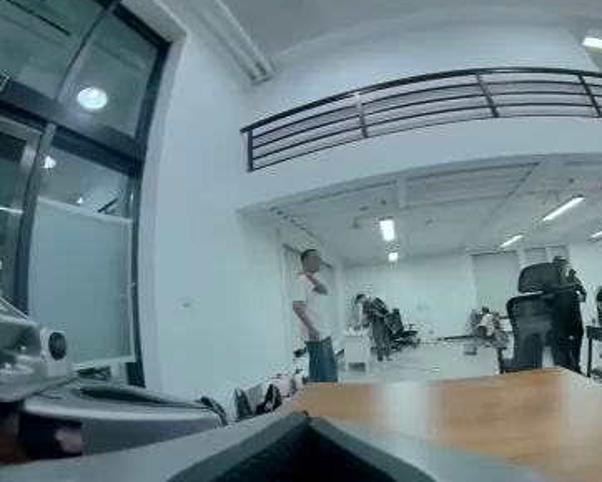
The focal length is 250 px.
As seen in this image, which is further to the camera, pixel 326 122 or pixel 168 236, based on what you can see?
pixel 326 122

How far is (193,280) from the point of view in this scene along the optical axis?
2132 millimetres

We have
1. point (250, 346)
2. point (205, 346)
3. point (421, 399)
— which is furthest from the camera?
point (250, 346)

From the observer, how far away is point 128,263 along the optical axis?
6.215 feet

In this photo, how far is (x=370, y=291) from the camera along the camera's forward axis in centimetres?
548.7

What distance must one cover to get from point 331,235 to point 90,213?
12.334 ft

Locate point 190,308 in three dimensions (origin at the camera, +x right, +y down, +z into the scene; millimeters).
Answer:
(-960, 552, 2019)

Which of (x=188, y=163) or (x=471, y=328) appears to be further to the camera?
(x=471, y=328)

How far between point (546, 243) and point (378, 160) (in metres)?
5.366

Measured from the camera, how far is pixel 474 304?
15.257ft

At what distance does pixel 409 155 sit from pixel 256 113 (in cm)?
220.6

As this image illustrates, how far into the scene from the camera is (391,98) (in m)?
2.678

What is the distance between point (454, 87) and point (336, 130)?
56.71 inches

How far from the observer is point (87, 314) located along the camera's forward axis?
1498mm

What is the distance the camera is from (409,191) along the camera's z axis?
10.395 ft

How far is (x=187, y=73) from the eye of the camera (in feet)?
8.086

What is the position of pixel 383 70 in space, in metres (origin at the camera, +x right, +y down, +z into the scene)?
(0.982, -2.169, 2.870)
